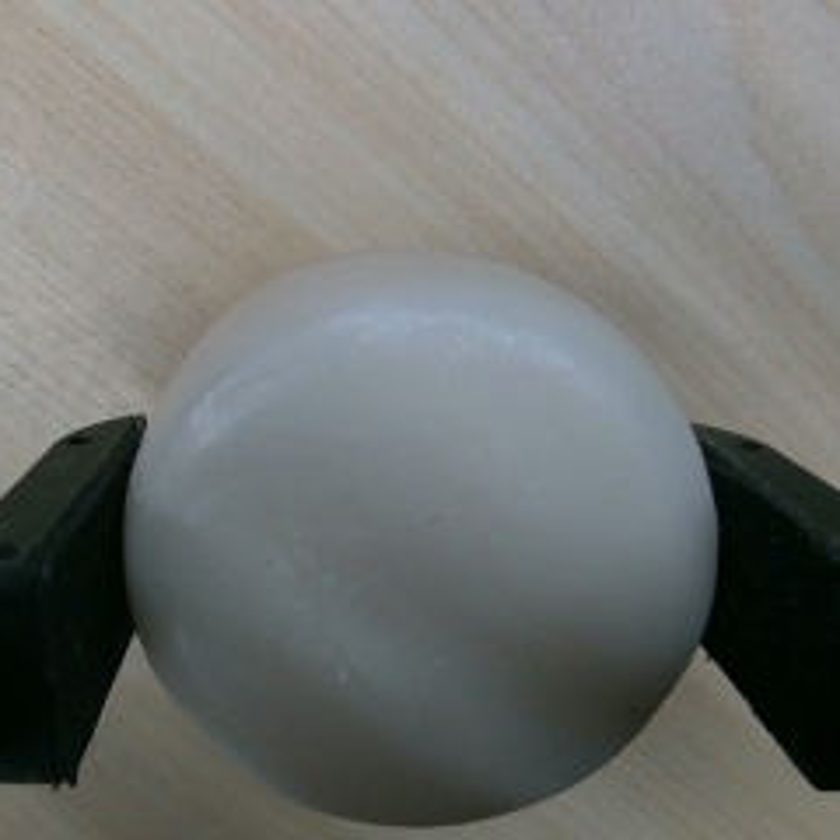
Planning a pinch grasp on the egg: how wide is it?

62 millimetres.

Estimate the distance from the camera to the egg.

74 millimetres.

